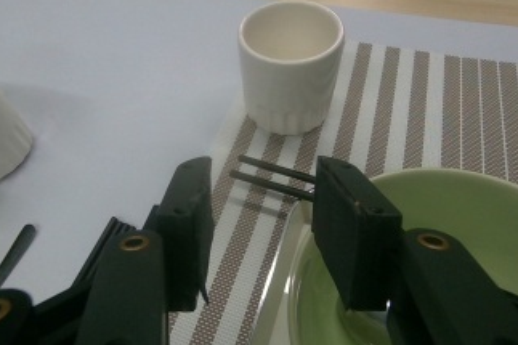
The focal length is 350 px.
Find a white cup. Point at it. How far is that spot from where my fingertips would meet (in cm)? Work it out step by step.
Where the fingertips would meet: at (260, 181), depth ≈ 11.2 cm
White cup: at (289, 64), depth ≈ 19.2 cm
Forward = object depth - fingertip depth = 19.2 - 11.2 = 8.0 cm
Right of the fingertips ≈ 2.3 cm
Down from the fingertips ≈ -6.0 cm
Total distance = √(forward² + right² + down²) = √(8.0² + 2.3² + (-6.0)²) = 10.3 cm
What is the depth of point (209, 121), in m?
0.264
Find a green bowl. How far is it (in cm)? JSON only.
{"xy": [485, 233], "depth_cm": 15.3}
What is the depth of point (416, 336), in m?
0.063
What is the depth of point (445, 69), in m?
0.271
